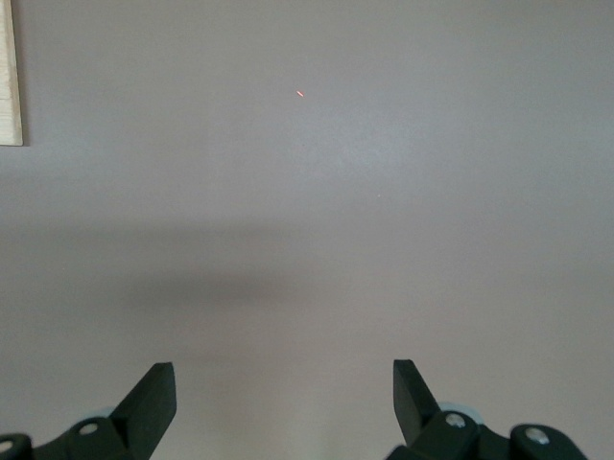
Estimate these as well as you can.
[request] When you look at this picture and think about how far things are from the camera, which would you say is nearer, the spot at <110, 40> or the spot at <512, 407>?
a) the spot at <512, 407>
b) the spot at <110, 40>
[reply] b)
[request] Next, the distance between the spot at <313, 203> and the spot at <203, 207>.
a) 16.9 cm
b) 32.3 cm
[reply] a)
[request] does the spot at <425, 158> exceed 30 cm in distance from the camera
a) No
b) Yes
[reply] b)
[request] Depth reading at the spot at <138, 333>?
a) 94.7 cm
b) 60.0 cm
c) 38.0 cm
d) 24.1 cm
[reply] b)
